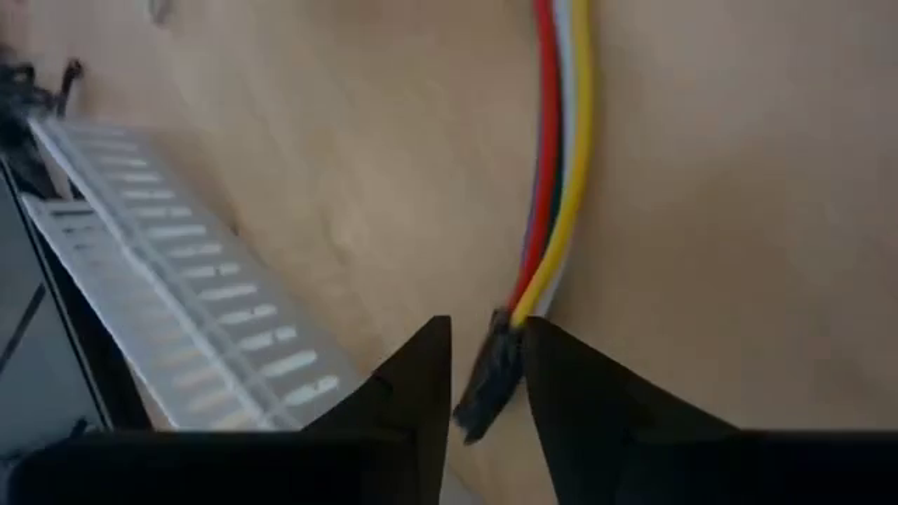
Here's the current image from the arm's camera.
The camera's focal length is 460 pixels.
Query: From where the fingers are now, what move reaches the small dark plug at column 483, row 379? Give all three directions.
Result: 0.000 m left / 0.029 m down / 0.024 m forward.
